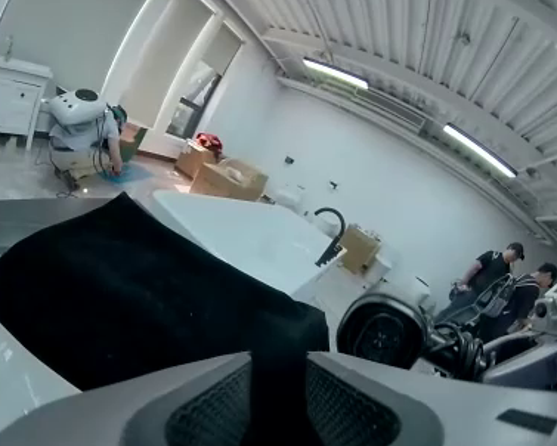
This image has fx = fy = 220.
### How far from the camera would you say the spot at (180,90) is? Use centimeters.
331.3 centimeters

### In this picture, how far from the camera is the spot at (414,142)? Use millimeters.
3584 millimeters

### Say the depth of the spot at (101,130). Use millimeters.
1482 millimeters

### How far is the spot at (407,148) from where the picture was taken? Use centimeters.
388.3 centimeters

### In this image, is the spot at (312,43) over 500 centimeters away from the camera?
no

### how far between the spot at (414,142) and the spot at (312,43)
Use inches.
94.5 inches

